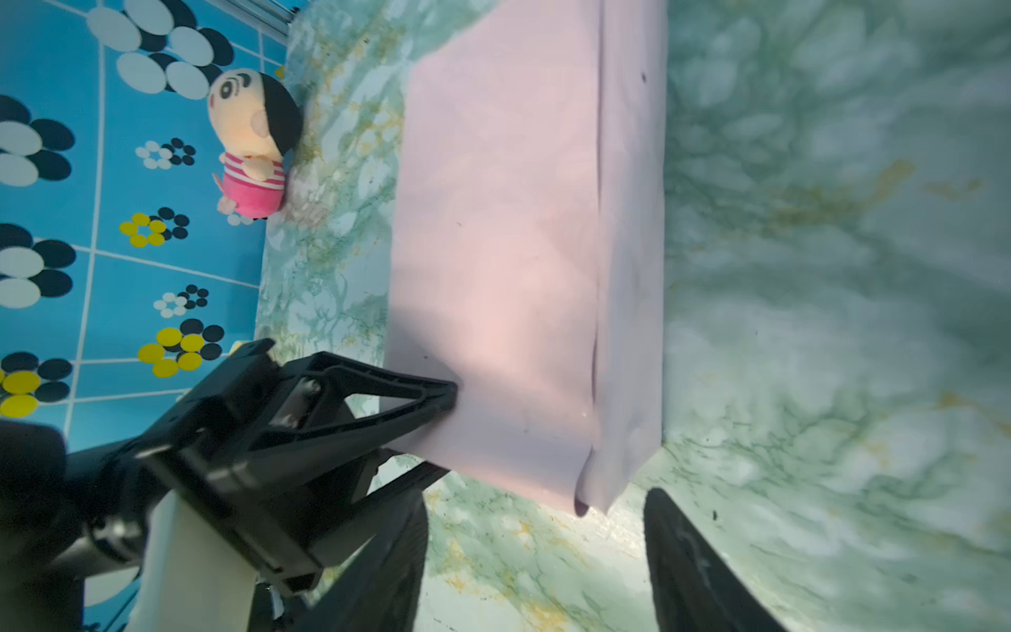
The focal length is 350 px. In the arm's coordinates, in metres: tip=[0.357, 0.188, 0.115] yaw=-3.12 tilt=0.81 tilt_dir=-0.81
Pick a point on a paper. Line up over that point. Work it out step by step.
Paper: at (491, 246)
Spot straight below the gripper: (581, 477)
Offset right in the image ≈ -0.042 m
Offset up in the image ≈ 0.082 m
Image right, in the arm's axes = (cos(yaw), sin(yaw)) = (cos(-3.12), sin(-3.12)) = (-1.000, -0.022)
Image up, in the arm's axes = (-sin(yaw), cos(yaw)) = (0.022, -1.000)
Move = offset right × image right + offset up × image up = -0.042 × (-1.000, -0.022) + 0.082 × (0.022, -1.000) = (0.044, -0.081) m
Target = tip + move = (0.357, 0.188) + (0.044, -0.081) = (0.401, 0.107) m
Distance to move = √(0.044² + (-0.081)²) = 0.092 m
Lined up before moving (within 0.02 m)? 0.092 ≥ 0.02, so no
